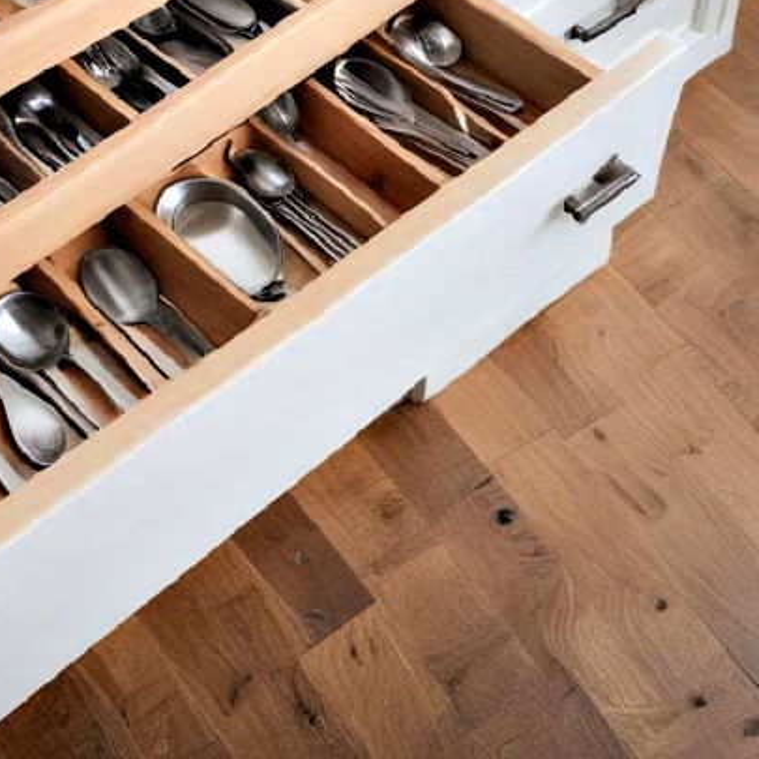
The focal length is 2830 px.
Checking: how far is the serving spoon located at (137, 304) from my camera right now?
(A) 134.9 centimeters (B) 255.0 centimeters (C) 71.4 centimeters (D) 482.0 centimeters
(B)
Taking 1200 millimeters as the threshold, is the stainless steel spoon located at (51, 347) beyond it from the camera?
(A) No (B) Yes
(B)
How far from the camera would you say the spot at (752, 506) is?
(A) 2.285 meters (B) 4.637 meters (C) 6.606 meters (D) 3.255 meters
(D)
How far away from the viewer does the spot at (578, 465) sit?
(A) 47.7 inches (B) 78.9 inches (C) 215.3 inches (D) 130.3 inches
(D)
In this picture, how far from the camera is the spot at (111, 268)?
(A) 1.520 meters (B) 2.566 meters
(B)
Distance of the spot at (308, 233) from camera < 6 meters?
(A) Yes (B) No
(A)
